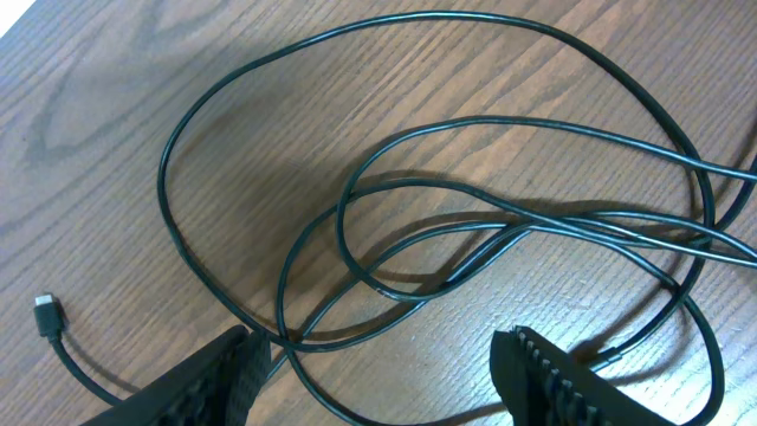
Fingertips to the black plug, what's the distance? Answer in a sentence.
From the fingertips, the distance to the black plug comes to 25.8 centimeters.
